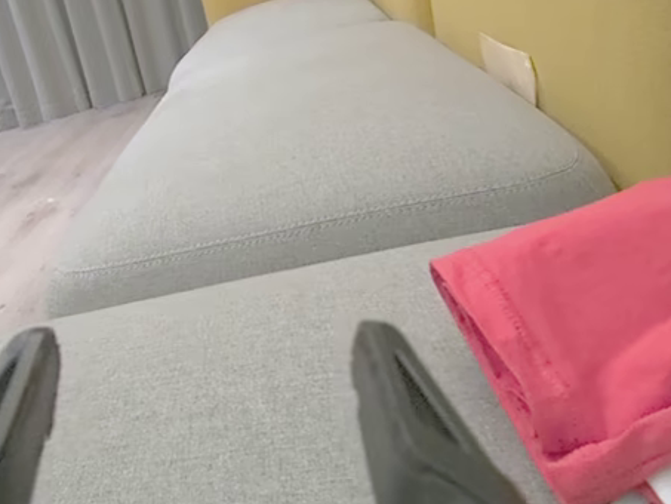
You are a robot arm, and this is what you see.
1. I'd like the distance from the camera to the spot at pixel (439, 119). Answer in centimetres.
81 centimetres
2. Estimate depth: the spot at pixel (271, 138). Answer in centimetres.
84 centimetres
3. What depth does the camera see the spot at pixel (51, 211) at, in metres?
2.14 metres
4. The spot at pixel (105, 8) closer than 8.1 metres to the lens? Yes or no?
Yes
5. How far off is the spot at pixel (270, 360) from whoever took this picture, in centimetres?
36 centimetres
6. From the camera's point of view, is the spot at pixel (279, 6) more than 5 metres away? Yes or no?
No
